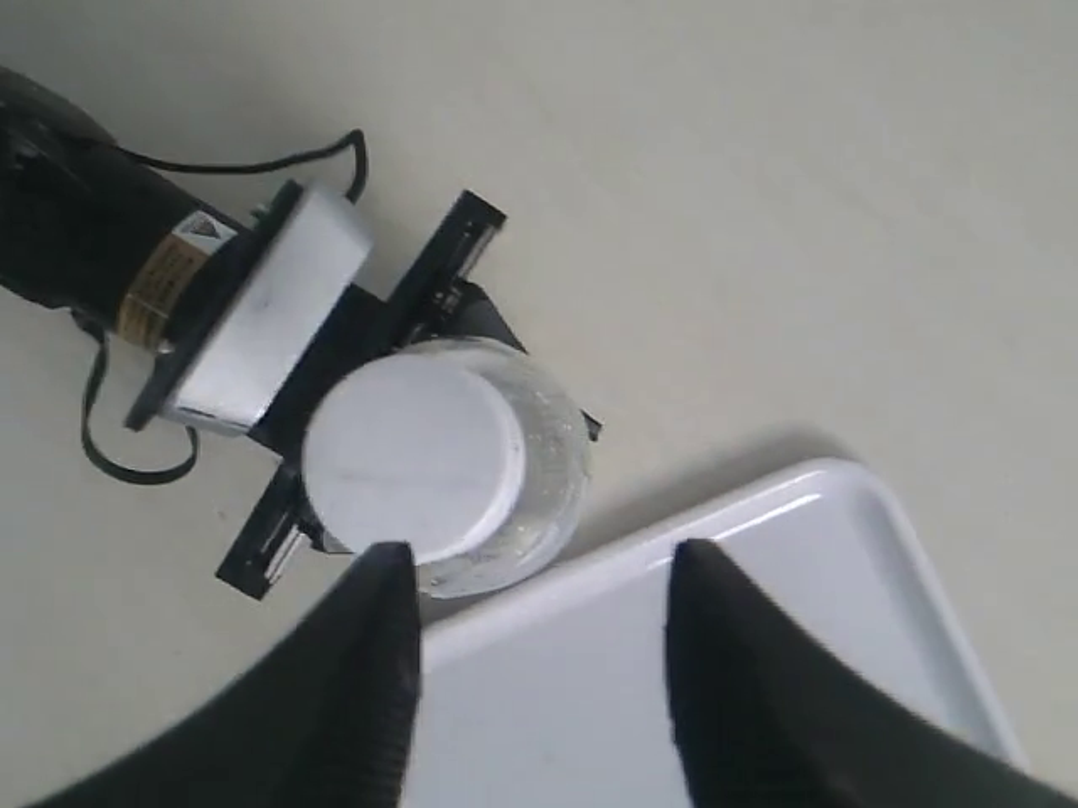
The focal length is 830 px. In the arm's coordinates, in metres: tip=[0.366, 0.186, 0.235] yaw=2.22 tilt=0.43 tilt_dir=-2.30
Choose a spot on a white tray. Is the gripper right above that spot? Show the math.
White tray: at (544, 689)
Going straight down, the gripper lands at: (564, 529)
Gap right in the picture ~ -0.011 m
Gap up in the picture ~ -0.089 m
Picture right, in the arm's axes = (cos(yaw), sin(yaw)) = (cos(2.22), sin(2.22)) = (-0.605, 0.797)
Picture up, in the arm's axes = (-sin(yaw), cos(yaw)) = (-0.797, -0.605)
Move = gap right * picture right + gap up * picture up = -0.011 * (-0.605, 0.797) + (-0.089) * (-0.797, -0.605) = (0.078, 0.045) m
Target = tip + move = (0.366, 0.186) + (0.078, 0.045) = (0.444, 0.231) m
Distance to move = sqrt(0.078**2 + 0.045**2) = 0.090 m
Lined up (within 0.02 m)? 0.090 >= 0.02, so no
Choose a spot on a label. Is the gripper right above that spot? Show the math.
Label: at (181, 253)
Going straight down, the gripper lands at: (564, 529)
Gap right in the picture ~ -0.129 m
Gap up in the picture ~ 0.079 m
Picture right, in the arm's axes = (cos(yaw), sin(yaw)) = (cos(2.22), sin(2.22)) = (-0.605, 0.797)
Picture up, in the arm's axes = (-sin(yaw), cos(yaw)) = (-0.797, -0.605)
Move = gap right * picture right + gap up * picture up = -0.129 * (-0.605, 0.797) + 0.079 * (-0.797, -0.605) = (0.015, -0.151) m
Target = tip + move = (0.366, 0.186) + (0.015, -0.151) = (0.381, 0.035) m
Distance to move = sqrt(0.015**2 + (-0.151)**2) = 0.152 m
Lined up (within 0.02 m)? 0.152 >= 0.02, so no
